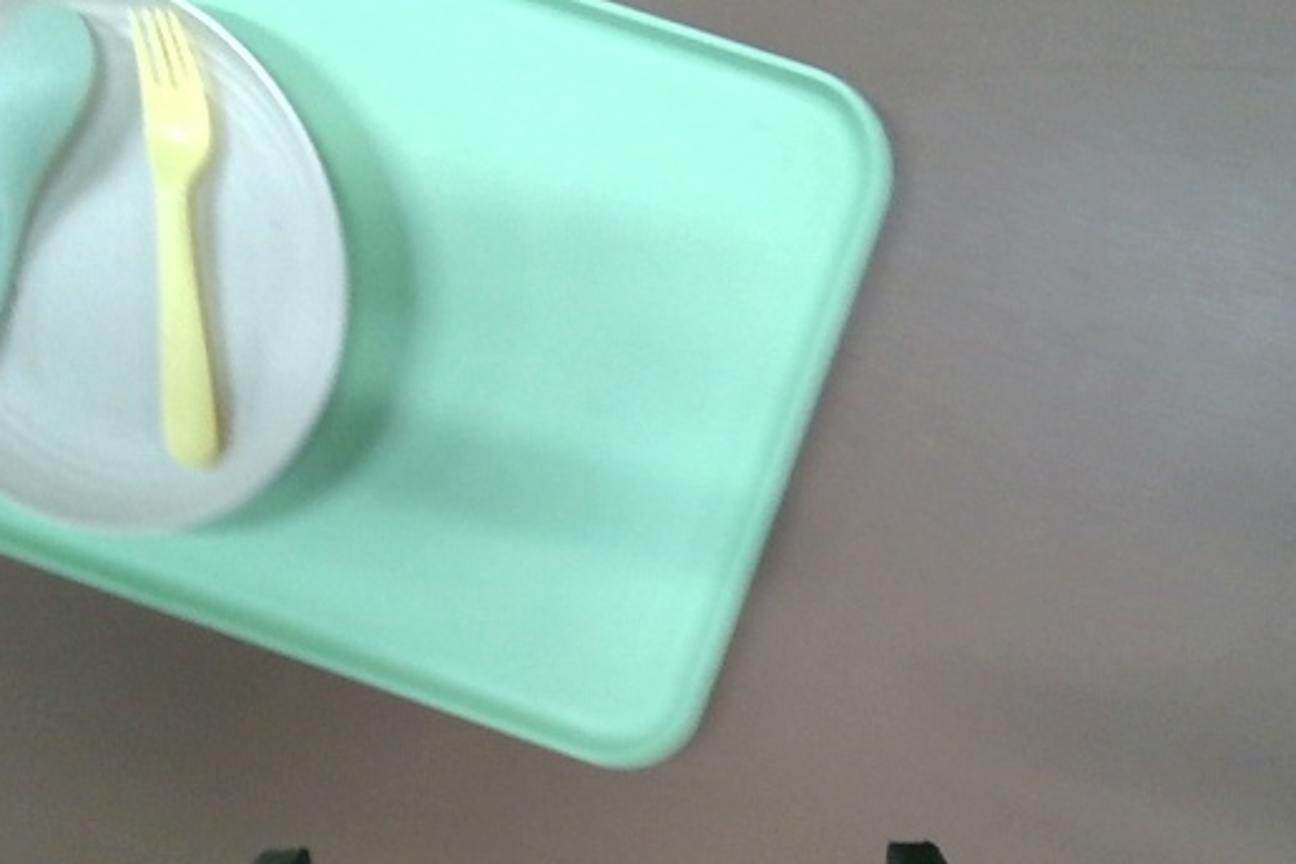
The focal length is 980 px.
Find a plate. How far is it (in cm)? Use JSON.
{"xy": [54, 423], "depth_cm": 38.3}
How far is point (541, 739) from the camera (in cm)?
39.5
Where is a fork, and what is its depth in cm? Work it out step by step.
Location: (177, 129)
Edge pixels: (165, 11), (202, 467)
Size in the image = sqrt((202 - 165)**2 + (467 - 11)**2) = 457 px
Real size ~ 16.0 cm
Distance = focal length * real size / size in the image = 980 * 16.0 / 457 = 34.3 cm
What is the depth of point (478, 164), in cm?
34.2
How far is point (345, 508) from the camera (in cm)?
38.1
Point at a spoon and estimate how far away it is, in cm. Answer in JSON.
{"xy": [33, 91], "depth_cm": 32.8}
